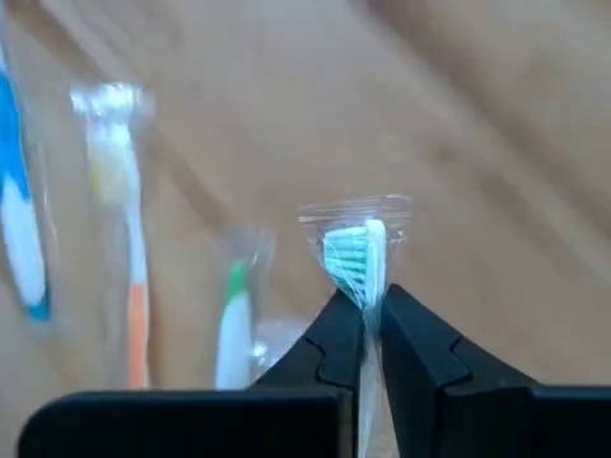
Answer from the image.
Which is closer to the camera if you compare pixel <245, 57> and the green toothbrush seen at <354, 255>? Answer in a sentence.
That's the green toothbrush seen at <354, 255>.
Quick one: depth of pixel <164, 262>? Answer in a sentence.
The depth is 18.1 cm.
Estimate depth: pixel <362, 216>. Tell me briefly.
Looks like 14.6 cm.
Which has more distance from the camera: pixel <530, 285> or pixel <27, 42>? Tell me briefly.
Pixel <27, 42>, by depth.
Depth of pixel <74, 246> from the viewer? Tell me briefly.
Roughly 20.0 cm.
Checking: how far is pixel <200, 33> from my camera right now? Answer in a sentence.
Its depth is about 16.3 cm.
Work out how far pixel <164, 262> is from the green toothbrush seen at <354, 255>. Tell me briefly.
Roughly 10.8 cm in a straight line.
